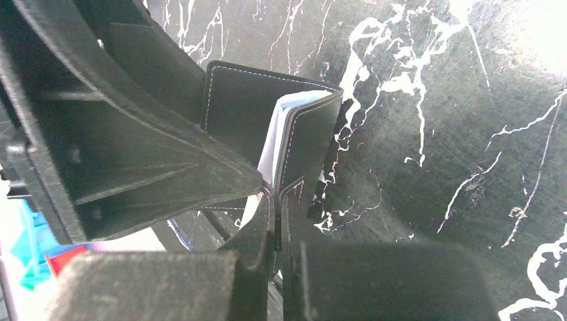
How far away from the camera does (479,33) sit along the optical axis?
0.442 ft

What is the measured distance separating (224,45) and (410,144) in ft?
0.603

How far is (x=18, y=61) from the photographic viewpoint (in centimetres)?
7.4

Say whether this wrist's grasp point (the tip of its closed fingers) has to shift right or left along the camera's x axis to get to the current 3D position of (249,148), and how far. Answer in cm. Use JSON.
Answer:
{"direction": "left", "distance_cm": 1.9}

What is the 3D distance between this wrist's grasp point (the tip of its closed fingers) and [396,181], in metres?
0.074

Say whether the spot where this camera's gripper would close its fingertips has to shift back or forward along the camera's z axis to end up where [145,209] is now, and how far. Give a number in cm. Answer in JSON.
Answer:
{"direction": "back", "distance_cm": 2.1}

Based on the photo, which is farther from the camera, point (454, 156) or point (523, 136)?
point (454, 156)

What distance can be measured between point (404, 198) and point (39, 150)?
17.1cm

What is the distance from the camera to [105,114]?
3.90 inches

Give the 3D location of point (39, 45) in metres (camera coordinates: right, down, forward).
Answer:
(-0.069, -0.033, 0.081)

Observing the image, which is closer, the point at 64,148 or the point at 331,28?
the point at 64,148

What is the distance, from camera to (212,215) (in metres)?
0.328

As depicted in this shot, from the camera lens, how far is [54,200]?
98 millimetres

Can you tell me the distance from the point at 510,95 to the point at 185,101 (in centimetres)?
16.9

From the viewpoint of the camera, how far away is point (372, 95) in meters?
0.175

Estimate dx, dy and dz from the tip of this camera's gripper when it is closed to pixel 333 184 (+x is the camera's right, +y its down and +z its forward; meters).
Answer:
(0.037, -0.004, 0.056)

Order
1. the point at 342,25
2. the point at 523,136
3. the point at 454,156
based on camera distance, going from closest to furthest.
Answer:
1. the point at 523,136
2. the point at 454,156
3. the point at 342,25

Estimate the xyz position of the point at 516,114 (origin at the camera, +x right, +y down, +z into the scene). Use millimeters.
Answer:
(106, -22, 131)

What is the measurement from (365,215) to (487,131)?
0.281 ft

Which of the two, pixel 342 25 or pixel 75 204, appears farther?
pixel 342 25

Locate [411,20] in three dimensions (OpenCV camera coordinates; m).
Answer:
(0.068, -0.076, 0.153)

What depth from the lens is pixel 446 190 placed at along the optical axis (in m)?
0.156

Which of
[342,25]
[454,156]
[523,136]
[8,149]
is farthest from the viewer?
[342,25]

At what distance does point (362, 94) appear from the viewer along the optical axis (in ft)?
0.588

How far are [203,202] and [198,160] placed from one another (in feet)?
0.080

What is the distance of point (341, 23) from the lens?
0.180 meters
